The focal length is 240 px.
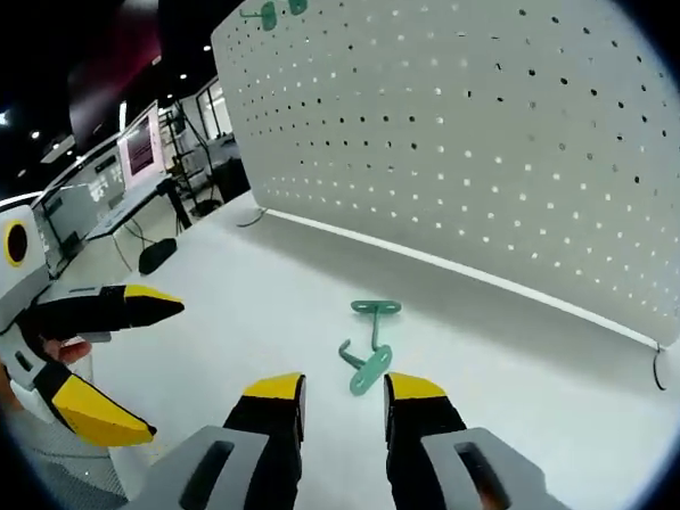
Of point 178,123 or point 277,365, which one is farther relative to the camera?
point 178,123

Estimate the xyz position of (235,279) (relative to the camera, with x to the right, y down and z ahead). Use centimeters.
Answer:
(-13.6, 3.1, 29.2)

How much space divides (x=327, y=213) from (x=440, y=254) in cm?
15.9

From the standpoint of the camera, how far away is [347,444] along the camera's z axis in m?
0.126

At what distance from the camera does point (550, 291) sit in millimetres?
168

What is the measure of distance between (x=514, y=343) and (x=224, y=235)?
44.7 centimetres

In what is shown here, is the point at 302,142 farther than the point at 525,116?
Yes

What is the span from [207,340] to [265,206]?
275 millimetres

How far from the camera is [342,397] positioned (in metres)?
0.156

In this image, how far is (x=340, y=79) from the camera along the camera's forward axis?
0.190 meters

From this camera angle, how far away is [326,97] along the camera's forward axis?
21.3cm

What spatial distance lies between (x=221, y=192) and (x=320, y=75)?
2.646 m

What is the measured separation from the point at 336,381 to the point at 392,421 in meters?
0.108

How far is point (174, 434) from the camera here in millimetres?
130

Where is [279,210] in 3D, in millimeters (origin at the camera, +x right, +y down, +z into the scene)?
(-103, -77, 399)

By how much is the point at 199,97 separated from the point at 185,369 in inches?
258.11

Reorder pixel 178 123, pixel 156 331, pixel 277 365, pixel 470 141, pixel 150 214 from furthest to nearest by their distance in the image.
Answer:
pixel 150 214, pixel 178 123, pixel 156 331, pixel 277 365, pixel 470 141

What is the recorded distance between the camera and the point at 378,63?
0.158 meters

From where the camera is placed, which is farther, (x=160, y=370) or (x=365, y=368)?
(x=160, y=370)

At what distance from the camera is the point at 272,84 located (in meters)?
0.241

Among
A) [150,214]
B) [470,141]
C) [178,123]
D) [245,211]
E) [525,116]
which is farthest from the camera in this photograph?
[150,214]

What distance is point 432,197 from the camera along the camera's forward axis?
21.2cm

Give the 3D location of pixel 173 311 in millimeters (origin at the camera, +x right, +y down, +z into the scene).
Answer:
(-122, 40, 142)
